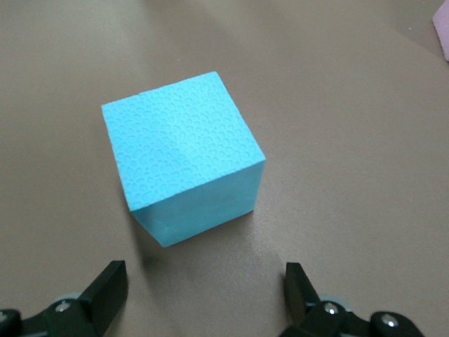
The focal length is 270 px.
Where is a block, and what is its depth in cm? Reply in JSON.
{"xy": [189, 156], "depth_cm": 11.8}
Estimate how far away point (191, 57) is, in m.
0.236
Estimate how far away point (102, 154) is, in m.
0.189
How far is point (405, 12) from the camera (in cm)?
27.0
